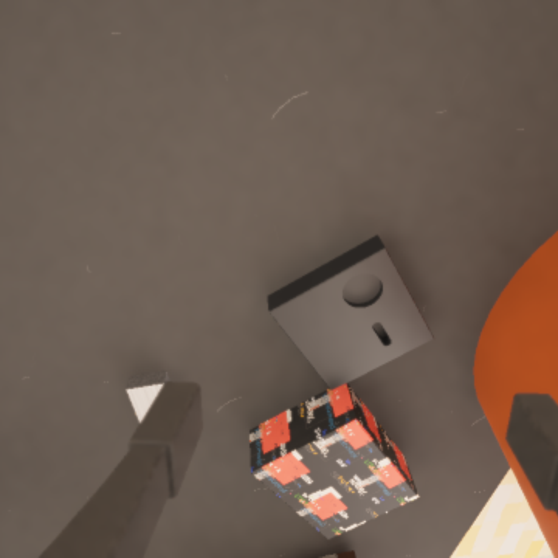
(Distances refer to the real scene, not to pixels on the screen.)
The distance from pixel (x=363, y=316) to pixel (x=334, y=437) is 8 cm.
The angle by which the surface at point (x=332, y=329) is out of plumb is 90 degrees.
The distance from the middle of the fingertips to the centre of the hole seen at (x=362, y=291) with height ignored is 5 cm.
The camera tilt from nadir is 32 degrees.
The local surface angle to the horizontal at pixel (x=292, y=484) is 0 degrees.
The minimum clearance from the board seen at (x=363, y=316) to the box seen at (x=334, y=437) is 1 cm.
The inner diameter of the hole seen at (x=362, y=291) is 2 cm.
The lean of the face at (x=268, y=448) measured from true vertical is 0 degrees.
